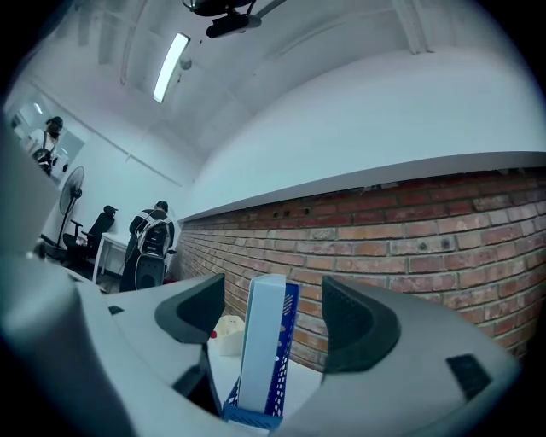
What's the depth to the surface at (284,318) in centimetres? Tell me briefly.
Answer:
Around 31.1 cm.
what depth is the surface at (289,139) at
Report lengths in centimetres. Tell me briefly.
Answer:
Depth: 71.6 cm.
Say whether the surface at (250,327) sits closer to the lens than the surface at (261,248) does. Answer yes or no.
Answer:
Yes.
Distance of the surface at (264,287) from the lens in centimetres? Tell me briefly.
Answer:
The depth is 13.5 cm.
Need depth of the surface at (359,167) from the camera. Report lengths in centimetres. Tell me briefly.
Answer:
37.1 cm, roughly.
